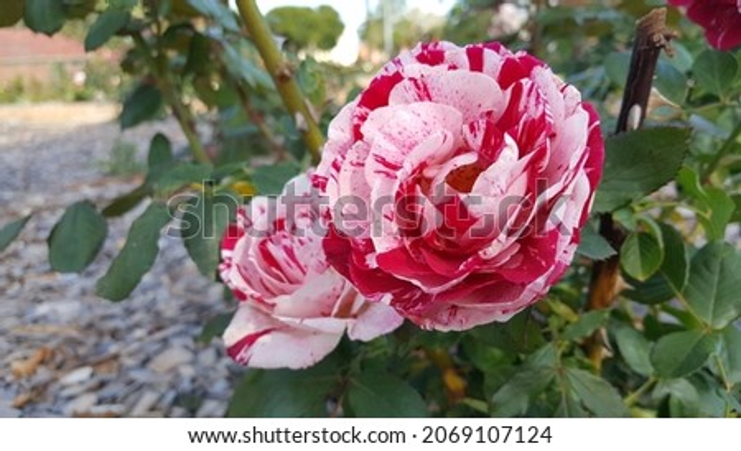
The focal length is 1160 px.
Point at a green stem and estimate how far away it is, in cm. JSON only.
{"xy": [175, 101], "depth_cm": 59.6}
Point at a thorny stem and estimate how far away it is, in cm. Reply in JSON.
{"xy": [626, 120], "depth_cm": 43.0}
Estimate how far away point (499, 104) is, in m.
0.35
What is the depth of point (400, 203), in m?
0.35
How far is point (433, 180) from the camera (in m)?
0.35
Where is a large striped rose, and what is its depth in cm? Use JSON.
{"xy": [460, 185], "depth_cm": 35.7}
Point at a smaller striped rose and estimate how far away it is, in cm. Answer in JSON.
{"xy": [290, 287], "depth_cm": 42.8}
